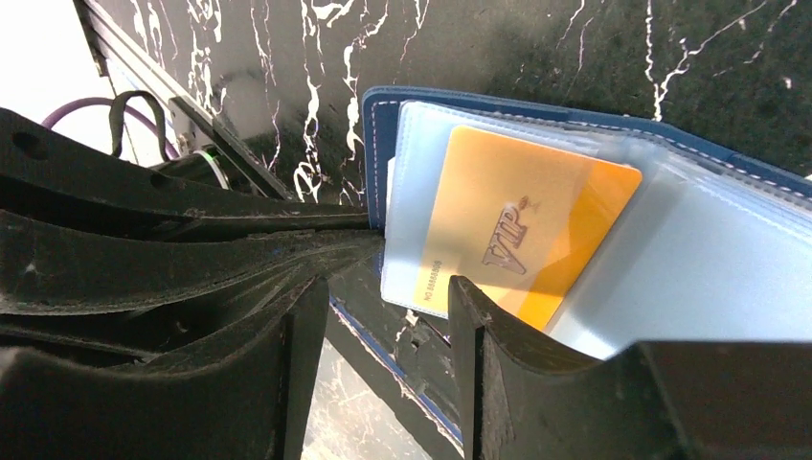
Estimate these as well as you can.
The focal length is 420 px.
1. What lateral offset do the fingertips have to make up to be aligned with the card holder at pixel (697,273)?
Something like 89 millimetres right.
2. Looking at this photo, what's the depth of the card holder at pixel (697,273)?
I'd say 115 millimetres.
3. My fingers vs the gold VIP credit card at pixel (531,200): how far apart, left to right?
Estimate: 46 millimetres right.
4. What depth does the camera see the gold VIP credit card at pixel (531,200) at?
Its depth is about 126 millimetres.
